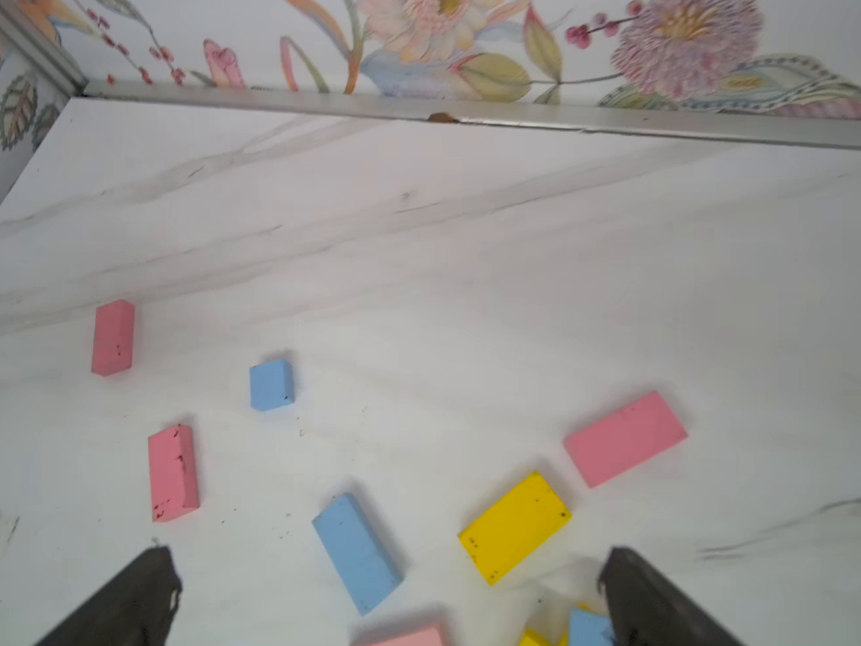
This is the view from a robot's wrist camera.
- Need the left-right offset of the yellow block at [524, 518] wrt the fingertips.
Options: right: 8.0 cm | left: 8.0 cm
- right: 8.0 cm
- Need the left-right offset of the blue block at [370, 576] wrt the fingertips. In cm, please.
- Left: 1.0 cm.
- Need the left-right offset of the pink block at [642, 430] wrt the fingertips.
Options: right: 14.9 cm | left: 14.9 cm
- right: 14.9 cm
- How much farther forward along the tool axis is the yellow block at [524, 518] than the fingertips?
Options: 12.0 cm | 7.1 cm | 4.2 cm | 20.5 cm
- 12.0 cm
- camera to the pink block at [642, 430] distance pls
Options: 16.3 cm | 25.6 cm
- 25.6 cm
